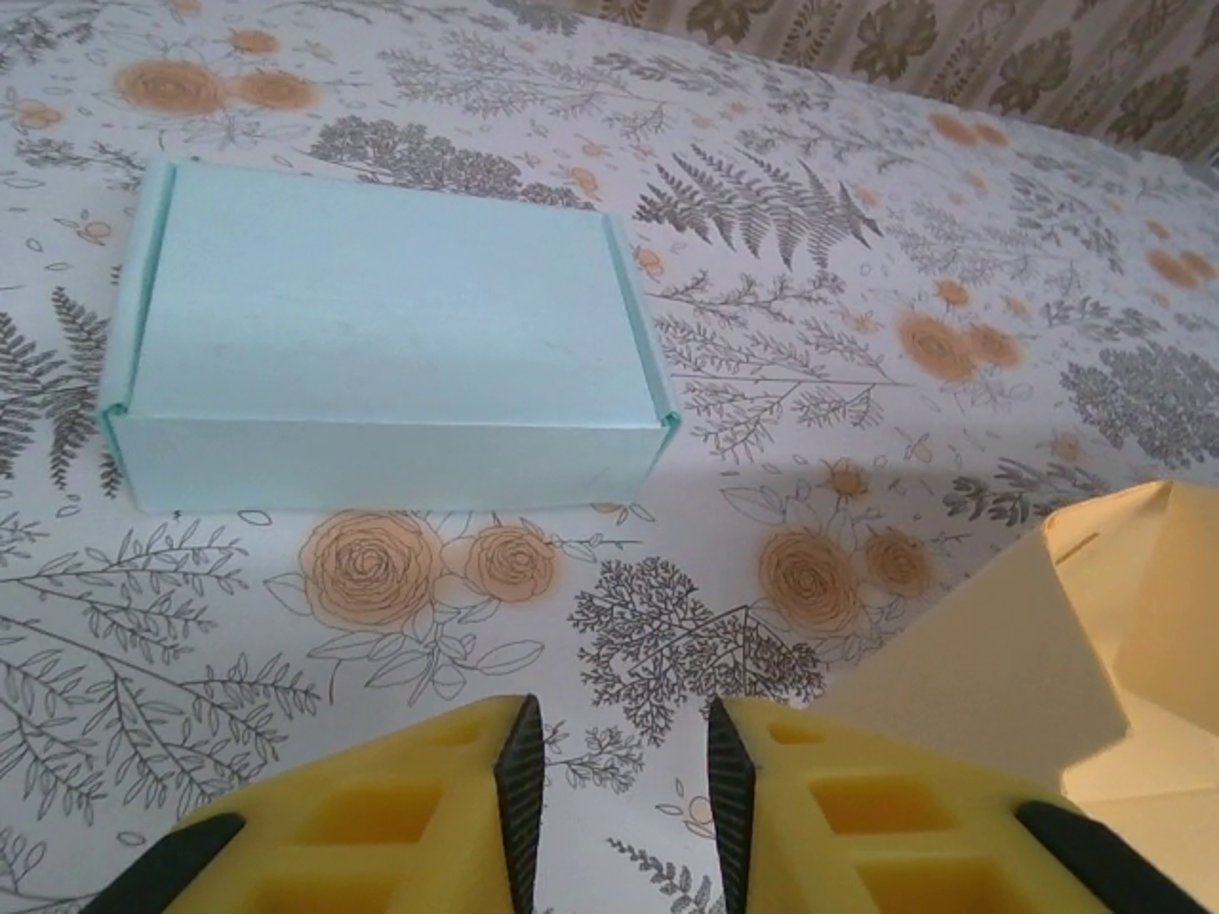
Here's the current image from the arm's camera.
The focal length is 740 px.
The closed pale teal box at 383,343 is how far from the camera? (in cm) Close to 21.1 cm.
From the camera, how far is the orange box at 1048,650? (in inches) 4.9 in from the camera.
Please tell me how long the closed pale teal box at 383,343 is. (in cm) It comes to about 15.3 cm.
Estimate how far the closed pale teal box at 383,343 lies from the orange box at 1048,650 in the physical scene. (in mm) They're about 177 mm apart.
